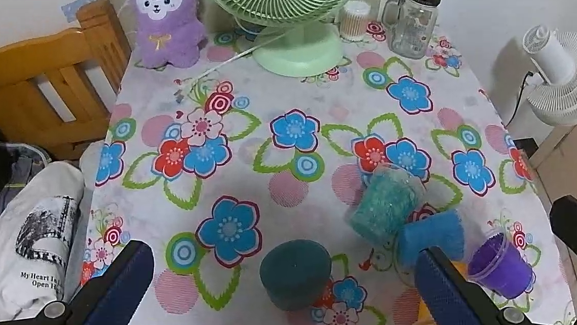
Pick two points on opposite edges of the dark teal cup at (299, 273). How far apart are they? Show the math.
Actual size: about 6.5 cm
Edge pixels: (265, 291), (331, 258)
Size in pixels = sqrt((331 - 265)^2 + (291 - 258)^2) = 74 px
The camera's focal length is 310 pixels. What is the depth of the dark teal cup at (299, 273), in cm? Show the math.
Depth = focal length * actual size / size in pixels = 310 * 6.5 / 74 = 27.2 cm
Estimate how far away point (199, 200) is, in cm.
42.1
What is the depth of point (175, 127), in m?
0.494
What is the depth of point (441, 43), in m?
0.611
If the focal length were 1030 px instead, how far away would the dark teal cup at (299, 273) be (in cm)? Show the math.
Depth = focal length * actual size / size in pixels = 1030 * 6.5 / 74 = 90.5 cm
